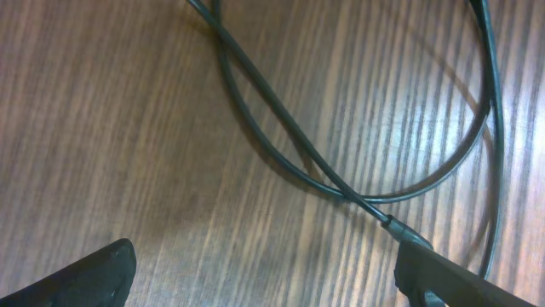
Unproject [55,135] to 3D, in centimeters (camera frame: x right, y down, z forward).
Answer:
(-9.0, -0.7, 11.5)

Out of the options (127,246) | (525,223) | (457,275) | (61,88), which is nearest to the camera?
(457,275)

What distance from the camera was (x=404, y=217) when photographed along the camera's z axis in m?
0.131

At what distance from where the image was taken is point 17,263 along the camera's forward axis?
4.41 inches

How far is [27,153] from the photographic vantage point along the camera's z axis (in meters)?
0.114

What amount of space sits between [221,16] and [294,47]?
0.036 m

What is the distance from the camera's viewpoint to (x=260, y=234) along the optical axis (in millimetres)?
123

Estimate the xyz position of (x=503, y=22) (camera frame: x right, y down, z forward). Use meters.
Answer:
(0.117, -0.065, 0.138)

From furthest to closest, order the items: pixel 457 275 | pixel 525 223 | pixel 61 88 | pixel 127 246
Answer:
1. pixel 525 223
2. pixel 61 88
3. pixel 127 246
4. pixel 457 275

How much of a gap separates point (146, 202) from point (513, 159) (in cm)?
17.7

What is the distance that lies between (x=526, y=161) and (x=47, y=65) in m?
0.228

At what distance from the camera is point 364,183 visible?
12.9cm

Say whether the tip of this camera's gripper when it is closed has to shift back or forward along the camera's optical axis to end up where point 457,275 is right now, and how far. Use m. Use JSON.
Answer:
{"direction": "back", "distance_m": 0.027}

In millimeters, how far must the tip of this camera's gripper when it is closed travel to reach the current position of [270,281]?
36

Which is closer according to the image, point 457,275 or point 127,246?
point 457,275

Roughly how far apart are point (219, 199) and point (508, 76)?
15.5 centimetres

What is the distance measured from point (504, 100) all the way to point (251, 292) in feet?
0.508

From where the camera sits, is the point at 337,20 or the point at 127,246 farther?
the point at 337,20

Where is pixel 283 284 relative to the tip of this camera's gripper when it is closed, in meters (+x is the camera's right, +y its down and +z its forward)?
(0.007, 0.024, 0.029)

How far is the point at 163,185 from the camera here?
0.391ft

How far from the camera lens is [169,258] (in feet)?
0.389

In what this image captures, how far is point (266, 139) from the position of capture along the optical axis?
0.124 m

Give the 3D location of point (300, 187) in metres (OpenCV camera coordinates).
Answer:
(0.014, 0.016, 0.127)

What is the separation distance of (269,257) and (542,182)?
0.464ft

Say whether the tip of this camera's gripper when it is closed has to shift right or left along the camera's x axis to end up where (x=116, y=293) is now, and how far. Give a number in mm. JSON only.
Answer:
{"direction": "left", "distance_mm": 47}

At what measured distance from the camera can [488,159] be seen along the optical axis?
13.6 centimetres
